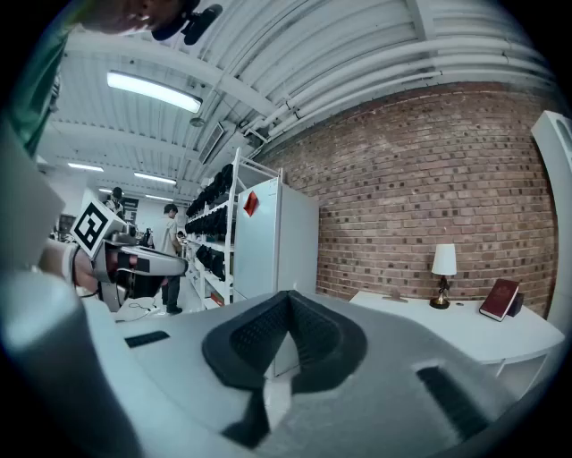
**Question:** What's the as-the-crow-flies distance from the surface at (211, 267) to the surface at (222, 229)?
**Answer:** roughly 0.348 meters

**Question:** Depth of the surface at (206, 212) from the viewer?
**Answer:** 1.688 meters, roughly.

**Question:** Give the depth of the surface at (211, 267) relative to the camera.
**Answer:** I'd estimate 1.034 meters.

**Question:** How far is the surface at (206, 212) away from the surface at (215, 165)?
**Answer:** 1.395 meters or so.

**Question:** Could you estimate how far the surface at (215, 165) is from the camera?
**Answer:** 2.482 meters, roughly.

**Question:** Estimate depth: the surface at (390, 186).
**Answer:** Roughly 0.851 meters from the viewpoint.

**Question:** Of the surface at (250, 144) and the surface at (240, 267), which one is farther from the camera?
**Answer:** That's the surface at (250, 144).

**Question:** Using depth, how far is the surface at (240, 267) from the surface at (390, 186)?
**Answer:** They're about 1.311 meters apart.

